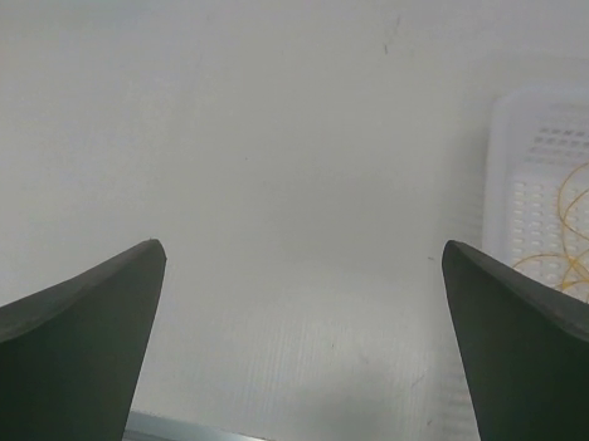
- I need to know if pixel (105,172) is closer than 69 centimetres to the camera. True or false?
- True
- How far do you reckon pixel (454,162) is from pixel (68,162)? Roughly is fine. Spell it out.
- Forty-two centimetres
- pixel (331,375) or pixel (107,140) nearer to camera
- Pixel (331,375)
